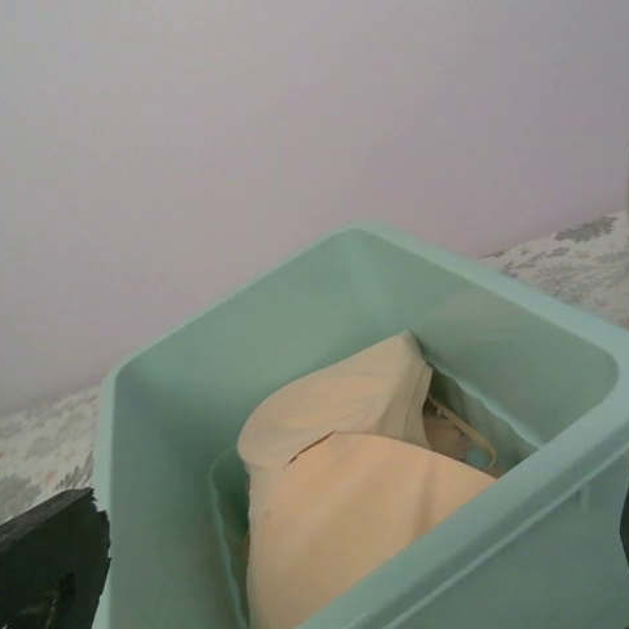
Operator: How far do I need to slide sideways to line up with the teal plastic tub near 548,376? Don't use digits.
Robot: Right by three inches
